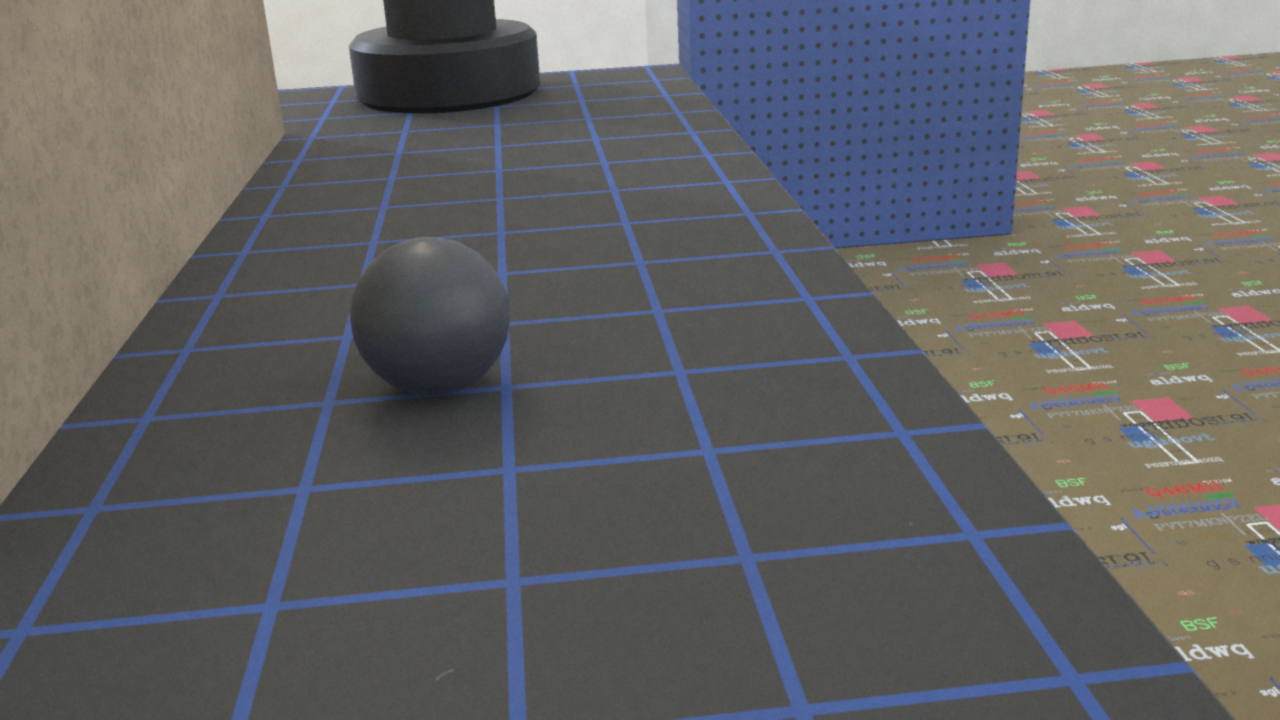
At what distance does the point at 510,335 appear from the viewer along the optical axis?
1.143ft

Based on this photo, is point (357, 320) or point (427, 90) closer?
point (357, 320)

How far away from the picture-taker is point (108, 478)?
27.9cm

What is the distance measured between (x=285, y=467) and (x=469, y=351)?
0.166 feet

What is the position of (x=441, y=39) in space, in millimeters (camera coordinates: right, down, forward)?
(-104, -167, 639)

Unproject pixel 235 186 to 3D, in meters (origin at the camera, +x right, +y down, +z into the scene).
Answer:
(-0.166, -0.071, 0.501)

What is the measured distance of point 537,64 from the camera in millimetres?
670

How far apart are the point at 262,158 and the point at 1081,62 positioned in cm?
382.8

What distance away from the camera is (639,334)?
34.5 centimetres

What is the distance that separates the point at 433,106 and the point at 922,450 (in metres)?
0.425

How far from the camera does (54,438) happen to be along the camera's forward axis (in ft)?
0.983

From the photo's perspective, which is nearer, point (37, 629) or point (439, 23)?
point (37, 629)

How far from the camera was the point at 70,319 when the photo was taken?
1.042ft

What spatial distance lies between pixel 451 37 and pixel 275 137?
4.44 inches

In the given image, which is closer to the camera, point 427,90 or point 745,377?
point 745,377

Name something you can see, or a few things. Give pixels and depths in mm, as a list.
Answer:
- ball (430, 316): 289 mm

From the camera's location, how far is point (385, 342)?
29.2cm

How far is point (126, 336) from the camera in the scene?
358 mm
